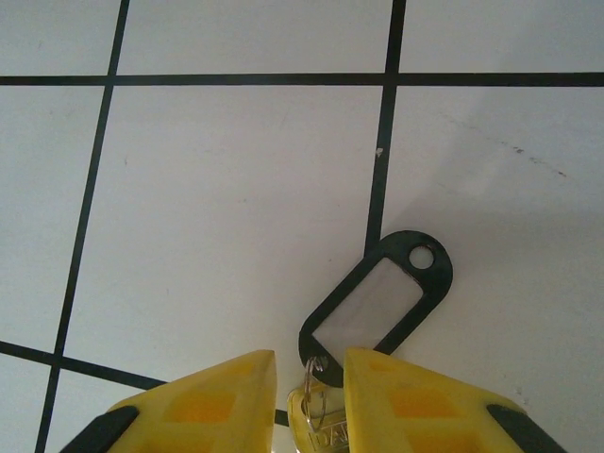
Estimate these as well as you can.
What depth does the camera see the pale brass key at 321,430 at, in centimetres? Roughly 9.9 centimetres
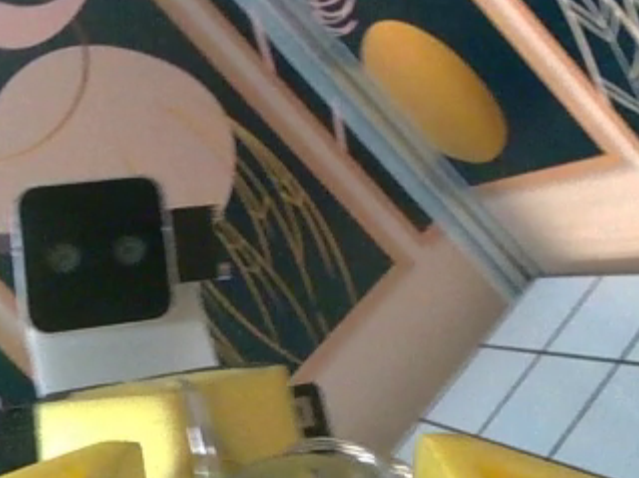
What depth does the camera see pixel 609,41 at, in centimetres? Roughly 57.6 centimetres
